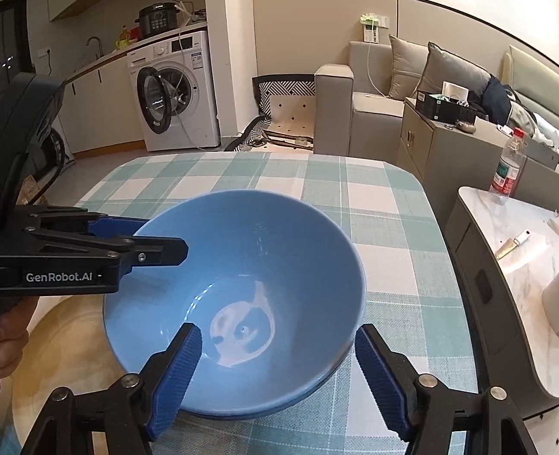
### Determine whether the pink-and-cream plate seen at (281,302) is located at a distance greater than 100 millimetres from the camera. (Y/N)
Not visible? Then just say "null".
null

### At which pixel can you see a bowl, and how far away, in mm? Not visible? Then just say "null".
(266,273), 217 millimetres

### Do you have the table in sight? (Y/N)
Y

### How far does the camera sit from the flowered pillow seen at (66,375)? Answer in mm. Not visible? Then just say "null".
null

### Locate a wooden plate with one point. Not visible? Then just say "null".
(64,347)

